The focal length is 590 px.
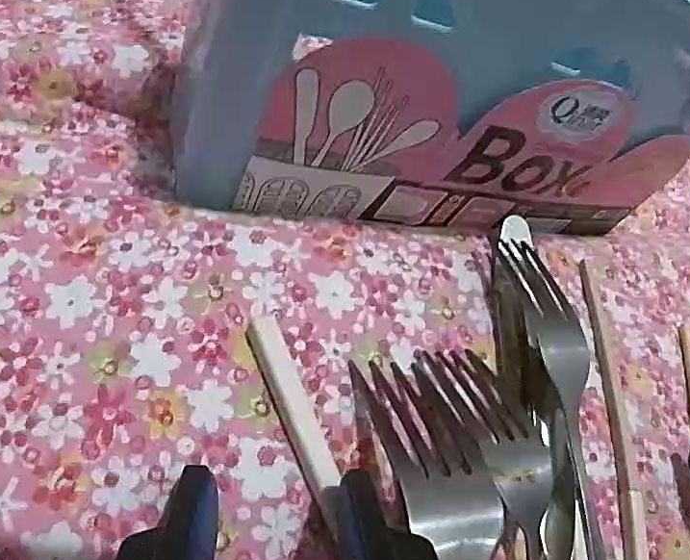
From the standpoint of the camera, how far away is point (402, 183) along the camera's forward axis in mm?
175

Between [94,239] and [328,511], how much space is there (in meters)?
0.09

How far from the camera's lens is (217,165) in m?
0.16

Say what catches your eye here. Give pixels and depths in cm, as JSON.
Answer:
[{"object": "light blue utensil box", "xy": [433, 61], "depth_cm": 13.7}, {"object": "chopstick", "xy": [288, 396], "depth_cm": 13.9}]

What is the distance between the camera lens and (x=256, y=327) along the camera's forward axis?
146 millimetres

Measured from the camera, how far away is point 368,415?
14.6 cm

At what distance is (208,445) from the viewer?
127 mm

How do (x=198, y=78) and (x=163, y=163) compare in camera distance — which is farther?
(x=163, y=163)

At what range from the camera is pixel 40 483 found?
4.25 inches

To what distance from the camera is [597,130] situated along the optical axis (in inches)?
6.58

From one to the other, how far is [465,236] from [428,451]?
87 millimetres

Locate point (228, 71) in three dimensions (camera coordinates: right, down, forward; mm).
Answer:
(-27, -51, 136)

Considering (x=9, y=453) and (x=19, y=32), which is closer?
(x=9, y=453)

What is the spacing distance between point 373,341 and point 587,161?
9.4cm

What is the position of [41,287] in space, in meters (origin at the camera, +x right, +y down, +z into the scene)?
(-0.075, 0.001, 0.133)

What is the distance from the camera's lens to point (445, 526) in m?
0.12

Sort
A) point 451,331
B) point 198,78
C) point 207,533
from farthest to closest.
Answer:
point 451,331
point 198,78
point 207,533

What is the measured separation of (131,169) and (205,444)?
0.10m
